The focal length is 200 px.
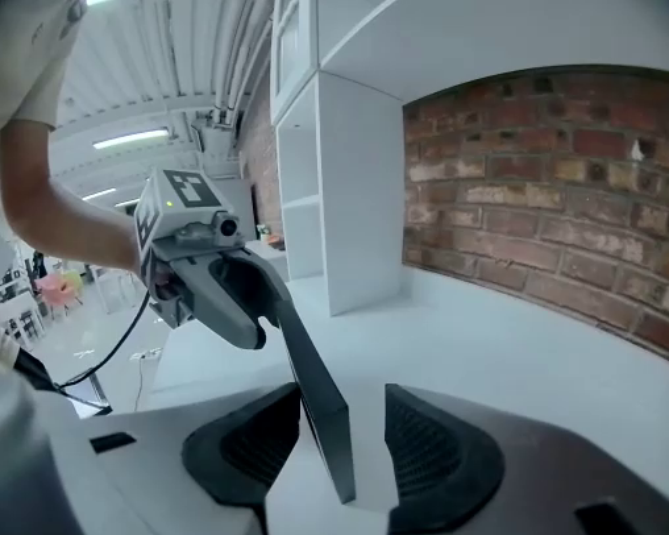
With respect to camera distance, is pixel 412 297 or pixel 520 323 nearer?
pixel 520 323

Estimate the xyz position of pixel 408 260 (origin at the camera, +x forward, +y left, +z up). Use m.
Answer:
(0.616, -0.237, 0.025)

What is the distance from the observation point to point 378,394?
238 mm

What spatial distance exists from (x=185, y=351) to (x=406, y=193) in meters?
0.705

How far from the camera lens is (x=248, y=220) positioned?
2494 millimetres

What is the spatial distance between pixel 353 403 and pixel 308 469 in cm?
10.2

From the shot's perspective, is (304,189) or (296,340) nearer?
(296,340)

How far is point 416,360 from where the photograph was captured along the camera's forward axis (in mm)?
292

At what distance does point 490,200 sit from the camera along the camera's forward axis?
377mm

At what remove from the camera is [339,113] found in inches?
14.15

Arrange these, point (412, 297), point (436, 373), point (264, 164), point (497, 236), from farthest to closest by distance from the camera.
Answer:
1. point (264, 164)
2. point (412, 297)
3. point (497, 236)
4. point (436, 373)

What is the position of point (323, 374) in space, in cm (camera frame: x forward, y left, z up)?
(8.6, 0.5, -5.0)

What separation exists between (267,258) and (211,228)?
1.119m

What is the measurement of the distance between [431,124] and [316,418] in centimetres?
65.5

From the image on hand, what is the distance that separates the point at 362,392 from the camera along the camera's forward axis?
0.246 metres

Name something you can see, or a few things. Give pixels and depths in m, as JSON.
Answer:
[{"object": "white shelf divider", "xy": [364, 191], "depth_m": 0.427}]

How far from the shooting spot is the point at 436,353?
30.0 centimetres

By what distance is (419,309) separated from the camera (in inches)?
17.72
